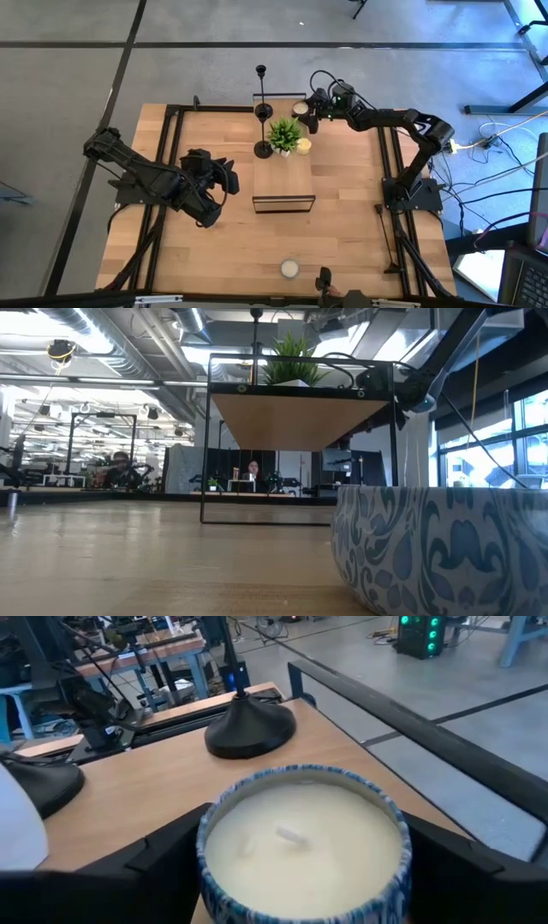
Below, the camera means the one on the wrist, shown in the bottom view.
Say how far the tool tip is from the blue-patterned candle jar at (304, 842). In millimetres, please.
About 29 mm.

